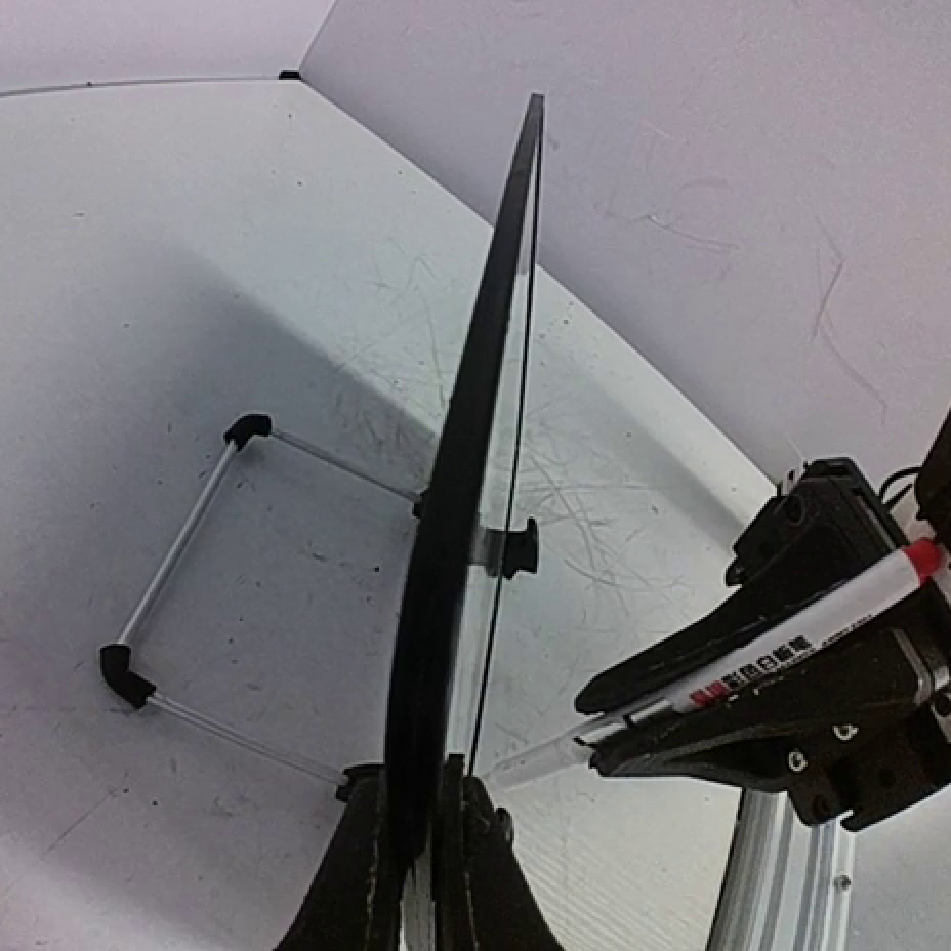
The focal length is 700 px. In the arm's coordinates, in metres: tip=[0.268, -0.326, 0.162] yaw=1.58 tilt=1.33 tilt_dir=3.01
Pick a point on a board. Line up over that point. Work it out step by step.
Board: at (478, 421)
Going straight down, the gripper lands at: (186, 919)
Offset right in the image ≈ -0.018 m (as if seen from straight overhead; perspective puts the point's pixel right of the landing spot)
Offset up in the image ≈ 0.029 m
Image right, in the arm's axes = (cos(yaw), sin(yaw)) = (cos(1.58), sin(1.58)) = (-0.009, 1.000)
Image up, in the arm's axes = (-sin(yaw), cos(yaw)) = (-1.000, -0.009)
Move = offset right * image right + offset up * image up = -0.018 * (-0.009, 1.000) + 0.029 * (-1.000, -0.009) = (-0.029, -0.018) m
New position = tip + move = (0.268, -0.326) + (-0.029, -0.018) = (0.239, -0.344) m
Length of the move = sqrt((-0.029)^2 + (-0.018)^2) = 0.034 m
Lined up before moving (within 0.02 m)? 0.034 >= 0.02, so no
